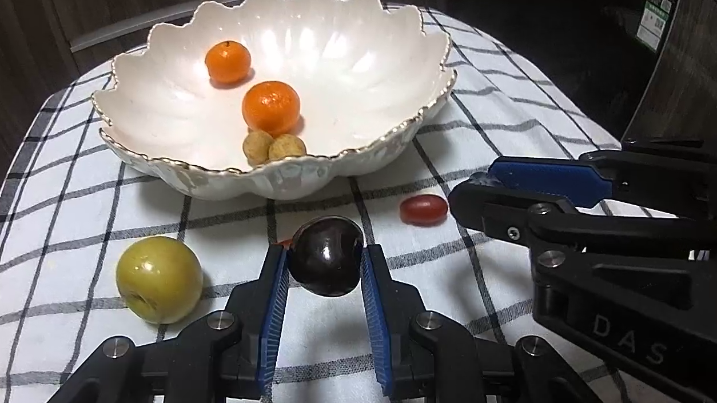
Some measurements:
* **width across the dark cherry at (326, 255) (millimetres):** 24
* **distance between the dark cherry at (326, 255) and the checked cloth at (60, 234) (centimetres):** 23.0
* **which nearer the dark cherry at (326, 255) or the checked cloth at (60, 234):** dark cherry
